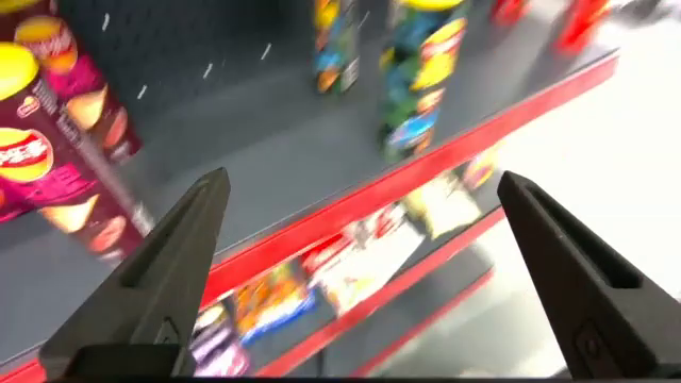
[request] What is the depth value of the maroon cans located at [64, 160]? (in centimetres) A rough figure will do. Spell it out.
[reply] Twenty-seven centimetres
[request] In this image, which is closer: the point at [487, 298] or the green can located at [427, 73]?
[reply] The green can located at [427, 73]
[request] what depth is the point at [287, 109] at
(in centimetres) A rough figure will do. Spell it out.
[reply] Fifty-six centimetres
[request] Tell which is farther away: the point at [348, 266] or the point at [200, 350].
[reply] The point at [348, 266]
